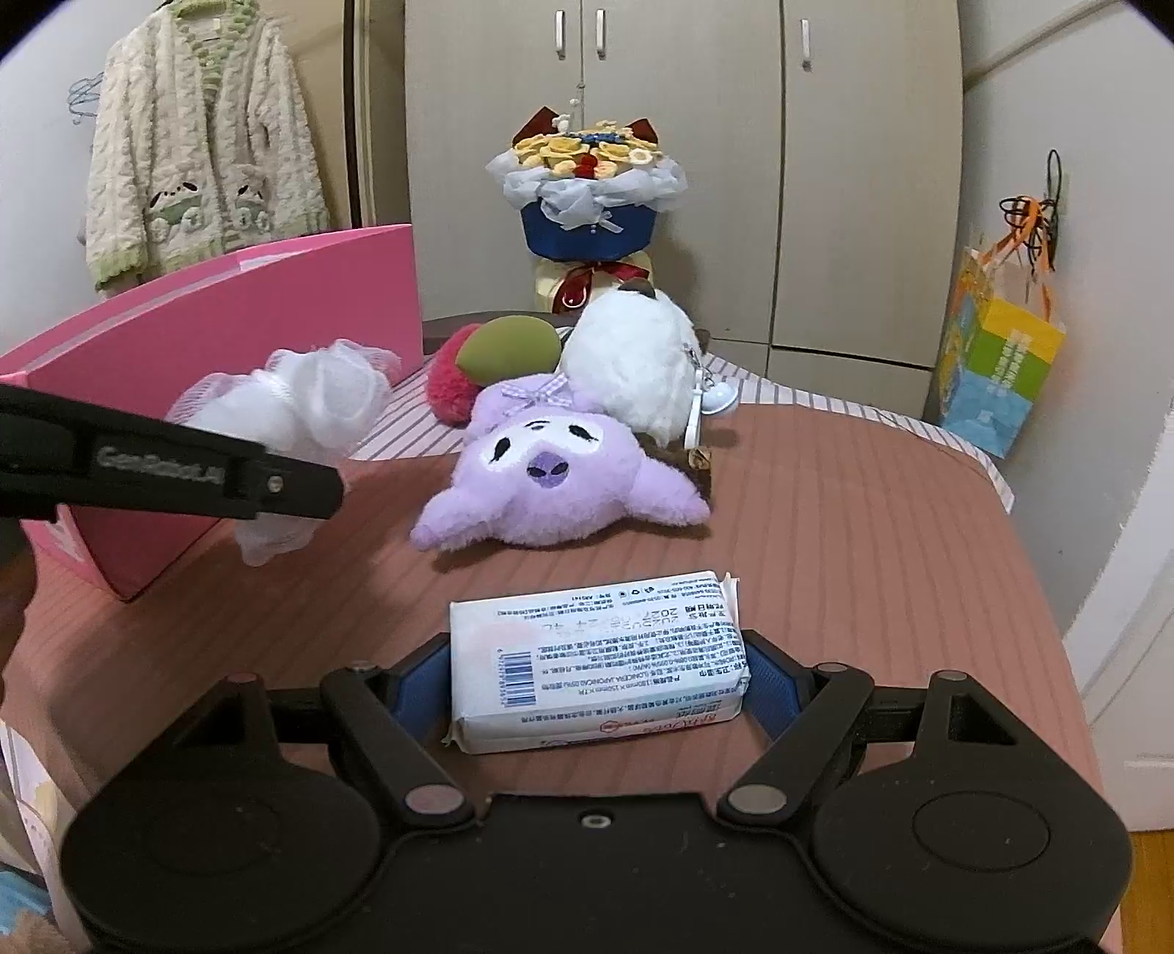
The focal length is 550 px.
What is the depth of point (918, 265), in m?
0.802
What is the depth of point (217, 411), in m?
0.146
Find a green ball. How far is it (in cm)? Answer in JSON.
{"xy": [514, 353], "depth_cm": 25.8}
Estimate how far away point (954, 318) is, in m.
0.652
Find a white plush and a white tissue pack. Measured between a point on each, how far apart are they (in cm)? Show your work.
White plush: at (639, 360), depth: about 24.5 cm
White tissue pack: at (595, 654), depth: about 12.3 cm
Offset in the image plane: about 10.6 cm
Depth offset = 24.5 - 12.3 = 12.2 cm
Straight-line distance = sqrt(offset in the image plane^2 + depth offset^2) = sqrt(10.6^2 + 12.2^2) = 16.2 cm
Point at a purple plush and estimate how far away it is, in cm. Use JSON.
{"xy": [551, 470], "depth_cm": 20.5}
